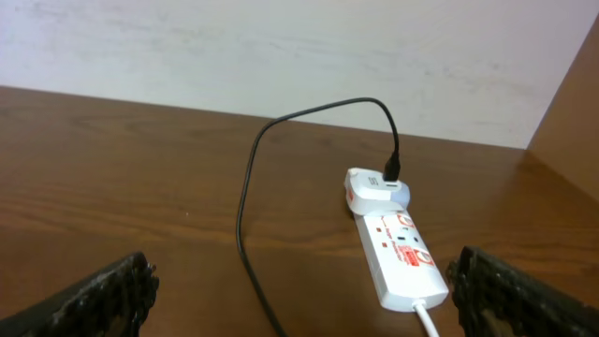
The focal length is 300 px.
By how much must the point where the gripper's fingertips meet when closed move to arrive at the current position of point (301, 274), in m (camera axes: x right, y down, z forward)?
(0.005, 0.070, 0.200)

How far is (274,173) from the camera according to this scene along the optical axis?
0.44 meters

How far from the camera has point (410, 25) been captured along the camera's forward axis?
0.54m

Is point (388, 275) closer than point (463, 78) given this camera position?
Yes

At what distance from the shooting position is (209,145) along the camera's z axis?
487 mm

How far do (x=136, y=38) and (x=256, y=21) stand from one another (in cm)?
21.7

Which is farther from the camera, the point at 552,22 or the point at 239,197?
the point at 552,22

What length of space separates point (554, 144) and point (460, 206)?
35.1 cm

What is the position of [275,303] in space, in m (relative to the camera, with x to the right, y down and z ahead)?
(-0.018, 0.119, 0.265)

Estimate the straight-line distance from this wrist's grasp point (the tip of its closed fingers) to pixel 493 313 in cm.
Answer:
5.5

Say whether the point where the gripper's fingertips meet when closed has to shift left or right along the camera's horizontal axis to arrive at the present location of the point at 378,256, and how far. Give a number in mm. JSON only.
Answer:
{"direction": "right", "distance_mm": 80}

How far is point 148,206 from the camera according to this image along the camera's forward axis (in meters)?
0.35

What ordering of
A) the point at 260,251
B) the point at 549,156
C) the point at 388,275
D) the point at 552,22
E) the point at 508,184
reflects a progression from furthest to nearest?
the point at 549,156, the point at 552,22, the point at 508,184, the point at 260,251, the point at 388,275

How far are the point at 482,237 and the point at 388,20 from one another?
0.39m

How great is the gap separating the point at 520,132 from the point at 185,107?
0.71 metres

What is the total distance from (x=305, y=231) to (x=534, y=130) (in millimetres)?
617

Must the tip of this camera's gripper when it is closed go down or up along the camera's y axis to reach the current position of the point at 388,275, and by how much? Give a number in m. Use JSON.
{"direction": "down", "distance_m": 0.064}

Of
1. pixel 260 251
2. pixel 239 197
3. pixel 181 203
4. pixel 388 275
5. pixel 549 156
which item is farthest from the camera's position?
pixel 549 156

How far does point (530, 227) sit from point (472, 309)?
42.5cm

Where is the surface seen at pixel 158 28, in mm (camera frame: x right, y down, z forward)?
(-241, -242, 527)

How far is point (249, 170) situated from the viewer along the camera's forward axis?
0.42 m

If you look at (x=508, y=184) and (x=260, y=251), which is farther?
(x=508, y=184)

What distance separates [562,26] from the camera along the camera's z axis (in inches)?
21.66

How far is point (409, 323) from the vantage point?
26.4cm

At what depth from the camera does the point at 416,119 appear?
635 mm

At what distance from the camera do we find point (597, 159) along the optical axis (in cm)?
52.3

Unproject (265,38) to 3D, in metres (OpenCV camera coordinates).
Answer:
(-0.056, -0.229, 0.542)
